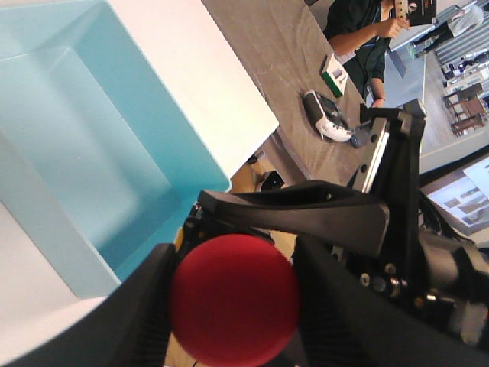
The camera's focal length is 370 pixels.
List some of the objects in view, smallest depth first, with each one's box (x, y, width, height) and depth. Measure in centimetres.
- light blue box: [0, 0, 230, 298]; 53.4 cm
- white game controller: [303, 90, 49, 52]; 112.1 cm
- green and white box: [321, 54, 27, 44]; 144.5 cm

